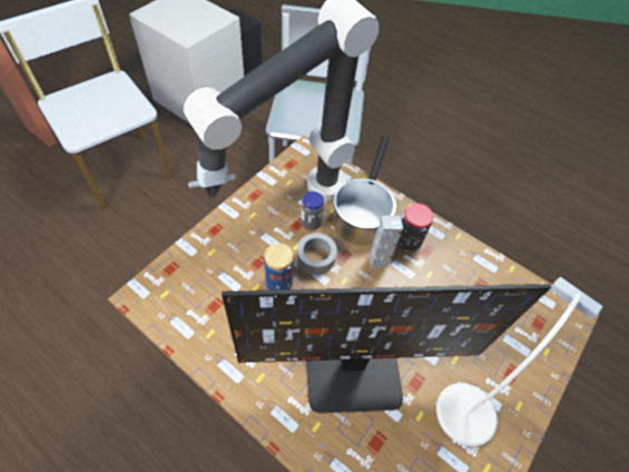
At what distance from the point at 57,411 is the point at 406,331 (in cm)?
161.6

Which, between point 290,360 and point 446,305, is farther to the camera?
point 290,360

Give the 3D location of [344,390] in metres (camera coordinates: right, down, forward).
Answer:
(0.069, 0.357, 1.061)

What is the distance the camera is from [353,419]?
3.401 feet

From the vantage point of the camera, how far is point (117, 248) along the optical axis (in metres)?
2.230

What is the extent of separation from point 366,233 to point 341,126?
0.296 metres

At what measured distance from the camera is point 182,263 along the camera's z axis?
4.033 feet

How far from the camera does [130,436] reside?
1.771m

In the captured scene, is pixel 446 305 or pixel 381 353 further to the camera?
pixel 381 353

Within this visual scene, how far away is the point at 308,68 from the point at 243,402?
2.487 ft

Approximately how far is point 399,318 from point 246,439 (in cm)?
125.3

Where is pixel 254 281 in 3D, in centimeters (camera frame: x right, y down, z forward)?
(-16.1, 12.1, 121.3)

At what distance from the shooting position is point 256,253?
4.138 feet

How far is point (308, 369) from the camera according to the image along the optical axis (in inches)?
42.62

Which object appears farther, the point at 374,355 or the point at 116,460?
the point at 116,460

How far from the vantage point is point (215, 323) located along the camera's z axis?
1.141m

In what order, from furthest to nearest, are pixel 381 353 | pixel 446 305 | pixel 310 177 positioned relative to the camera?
pixel 310 177 → pixel 381 353 → pixel 446 305

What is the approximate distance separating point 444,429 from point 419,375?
12.7 centimetres

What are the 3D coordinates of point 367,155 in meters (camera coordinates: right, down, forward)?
(0.317, -0.479, 2.683)

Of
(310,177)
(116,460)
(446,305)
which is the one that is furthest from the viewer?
(116,460)

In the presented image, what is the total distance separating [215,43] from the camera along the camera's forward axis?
2373 mm

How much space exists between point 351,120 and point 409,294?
158.2 centimetres

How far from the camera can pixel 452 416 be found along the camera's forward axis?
1036 millimetres
